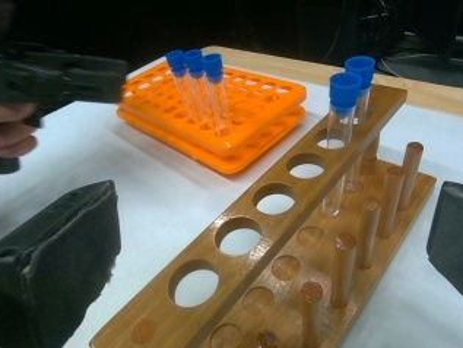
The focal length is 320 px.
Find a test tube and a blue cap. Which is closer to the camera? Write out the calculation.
Test tube: at (212, 60), depth ≈ 24.4 cm
Blue cap: at (345, 82), depth ≈ 17.3 cm
Comparison: 17.3 < 24.4
Closer to the camera: blue cap
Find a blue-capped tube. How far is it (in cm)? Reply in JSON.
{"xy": [192, 56], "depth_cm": 25.9}
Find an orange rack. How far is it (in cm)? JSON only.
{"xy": [265, 98], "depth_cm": 33.2}
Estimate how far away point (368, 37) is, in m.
1.669
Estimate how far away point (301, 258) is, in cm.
21.8
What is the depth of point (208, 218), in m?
0.282
